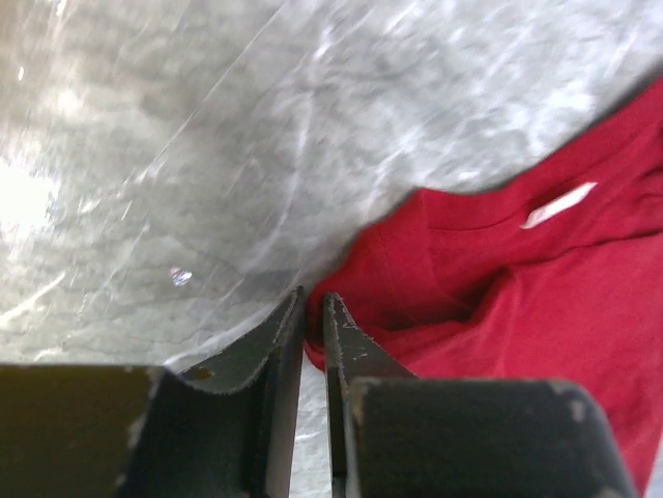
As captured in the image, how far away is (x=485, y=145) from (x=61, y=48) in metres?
0.145

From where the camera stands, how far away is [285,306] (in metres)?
0.125

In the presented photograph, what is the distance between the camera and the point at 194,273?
13.9 centimetres

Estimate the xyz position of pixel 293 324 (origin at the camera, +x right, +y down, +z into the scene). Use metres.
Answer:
(-0.011, 0.021, 0.118)

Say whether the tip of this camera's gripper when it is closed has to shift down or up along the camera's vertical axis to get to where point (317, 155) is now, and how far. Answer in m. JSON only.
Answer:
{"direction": "up", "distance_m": 0.050}

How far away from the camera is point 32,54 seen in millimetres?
98

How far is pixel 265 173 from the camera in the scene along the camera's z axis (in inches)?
5.28

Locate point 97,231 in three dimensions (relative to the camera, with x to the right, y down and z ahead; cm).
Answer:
(-7.0, -0.6, 12.1)

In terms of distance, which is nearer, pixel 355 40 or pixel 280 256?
pixel 355 40

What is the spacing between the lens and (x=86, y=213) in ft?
0.387

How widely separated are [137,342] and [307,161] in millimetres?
87

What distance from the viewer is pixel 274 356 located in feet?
0.287

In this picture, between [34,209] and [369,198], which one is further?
[369,198]

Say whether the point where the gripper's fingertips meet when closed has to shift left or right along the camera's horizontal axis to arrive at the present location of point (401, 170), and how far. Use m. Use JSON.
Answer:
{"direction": "right", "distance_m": 0.033}

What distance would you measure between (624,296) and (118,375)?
0.286 metres

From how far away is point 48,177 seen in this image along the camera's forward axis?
0.110m

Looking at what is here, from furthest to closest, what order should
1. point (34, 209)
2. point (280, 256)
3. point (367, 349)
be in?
point (280, 256)
point (34, 209)
point (367, 349)

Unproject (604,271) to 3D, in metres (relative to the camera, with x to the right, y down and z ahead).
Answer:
(0.151, 0.011, 0.221)

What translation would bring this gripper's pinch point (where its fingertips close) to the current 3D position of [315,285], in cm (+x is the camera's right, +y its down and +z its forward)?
(0.0, -0.4, 1.2)

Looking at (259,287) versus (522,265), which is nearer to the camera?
(259,287)

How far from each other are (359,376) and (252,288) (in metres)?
0.084

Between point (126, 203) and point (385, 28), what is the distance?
0.098m

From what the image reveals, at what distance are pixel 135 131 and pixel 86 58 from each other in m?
0.020

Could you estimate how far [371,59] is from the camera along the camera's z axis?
131 mm

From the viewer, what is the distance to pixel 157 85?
4.38 inches

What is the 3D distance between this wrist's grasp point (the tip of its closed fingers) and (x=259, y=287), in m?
0.021

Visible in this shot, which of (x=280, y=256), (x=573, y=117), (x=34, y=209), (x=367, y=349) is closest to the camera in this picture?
(x=367, y=349)
